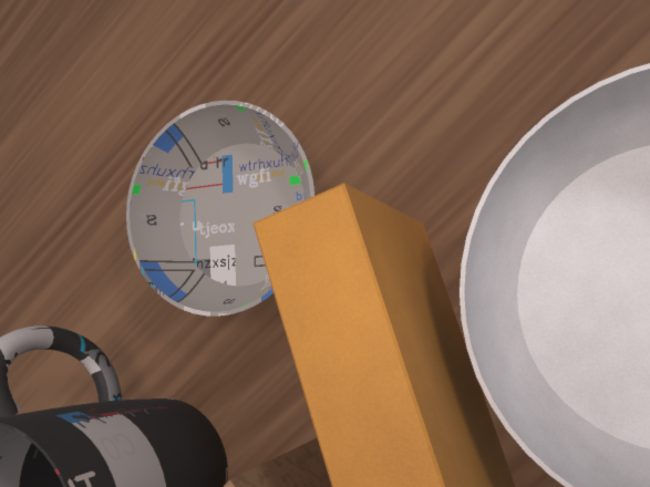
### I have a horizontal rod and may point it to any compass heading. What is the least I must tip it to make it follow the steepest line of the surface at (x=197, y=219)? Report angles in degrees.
0 degrees

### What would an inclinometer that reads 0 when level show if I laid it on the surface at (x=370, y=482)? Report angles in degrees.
0 degrees

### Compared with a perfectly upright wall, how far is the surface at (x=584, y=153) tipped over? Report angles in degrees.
19 degrees

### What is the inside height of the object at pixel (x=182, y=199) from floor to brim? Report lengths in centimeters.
2 cm

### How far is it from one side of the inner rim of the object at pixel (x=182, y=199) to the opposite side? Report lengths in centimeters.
9 cm

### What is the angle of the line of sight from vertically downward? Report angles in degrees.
23 degrees

